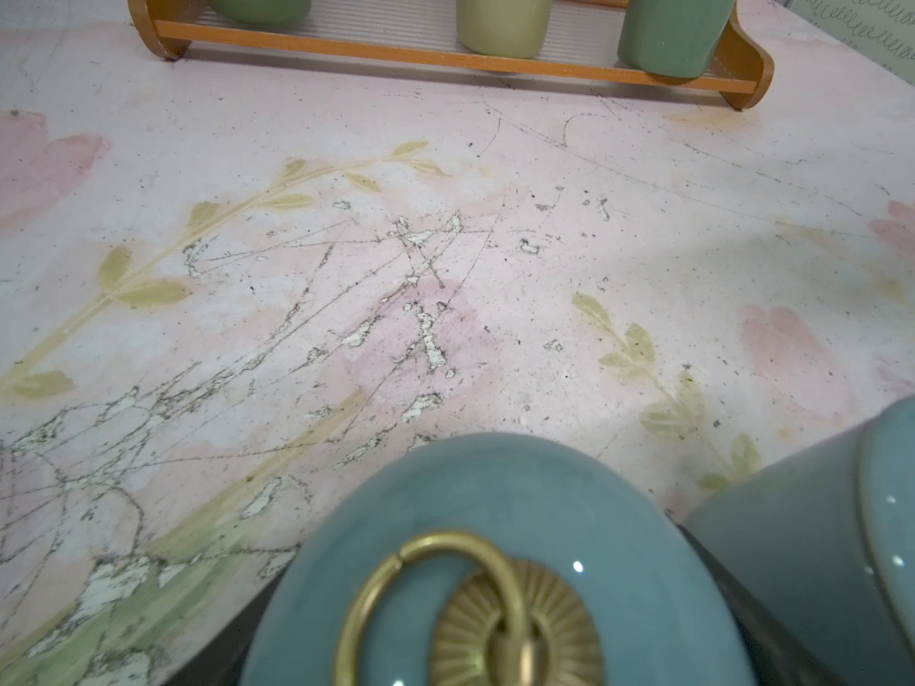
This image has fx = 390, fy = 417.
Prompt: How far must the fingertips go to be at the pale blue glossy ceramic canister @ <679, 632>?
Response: 45 mm

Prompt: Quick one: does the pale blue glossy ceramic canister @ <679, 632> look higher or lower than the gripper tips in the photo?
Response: lower

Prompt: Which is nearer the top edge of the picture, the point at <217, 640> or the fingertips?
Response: the fingertips

